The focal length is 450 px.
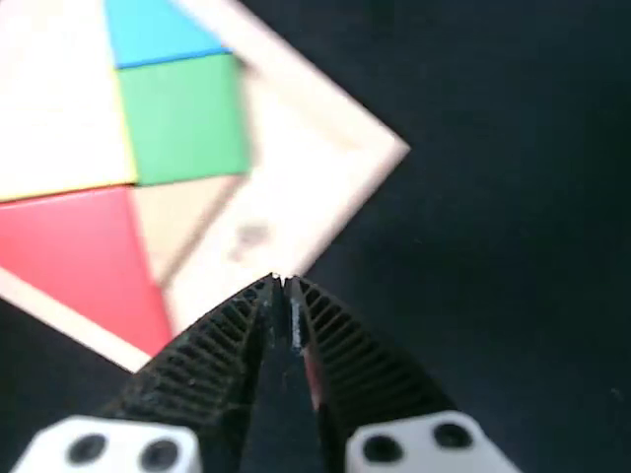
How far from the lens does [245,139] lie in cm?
14.7

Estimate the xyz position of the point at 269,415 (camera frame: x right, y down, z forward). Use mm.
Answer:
(-16, 75, 180)

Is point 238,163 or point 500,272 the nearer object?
point 238,163

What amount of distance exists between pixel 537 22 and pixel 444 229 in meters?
0.074

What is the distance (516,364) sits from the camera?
17.9 centimetres

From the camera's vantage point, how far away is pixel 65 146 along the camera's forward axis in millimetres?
142

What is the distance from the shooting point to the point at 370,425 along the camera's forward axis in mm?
79

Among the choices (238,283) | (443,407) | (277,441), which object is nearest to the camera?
(443,407)

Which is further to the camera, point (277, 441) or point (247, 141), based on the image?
point (277, 441)

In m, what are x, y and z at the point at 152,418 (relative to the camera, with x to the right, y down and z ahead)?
(-0.028, 0.034, 0.080)

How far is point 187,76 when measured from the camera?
5.42 inches

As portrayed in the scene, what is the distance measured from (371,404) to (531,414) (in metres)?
0.137

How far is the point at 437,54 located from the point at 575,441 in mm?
170

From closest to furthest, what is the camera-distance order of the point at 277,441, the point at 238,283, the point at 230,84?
the point at 230,84 → the point at 238,283 → the point at 277,441

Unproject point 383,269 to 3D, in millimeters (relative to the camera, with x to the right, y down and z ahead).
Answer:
(27, 15, 166)

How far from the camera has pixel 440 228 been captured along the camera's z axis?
0.534 feet

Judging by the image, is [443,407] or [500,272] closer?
[443,407]

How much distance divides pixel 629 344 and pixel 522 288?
54 mm

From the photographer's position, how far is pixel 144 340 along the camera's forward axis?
163 millimetres

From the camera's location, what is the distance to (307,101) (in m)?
0.146

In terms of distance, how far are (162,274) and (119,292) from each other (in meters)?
0.016

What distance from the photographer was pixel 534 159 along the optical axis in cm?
15.8

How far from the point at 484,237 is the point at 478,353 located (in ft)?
0.156
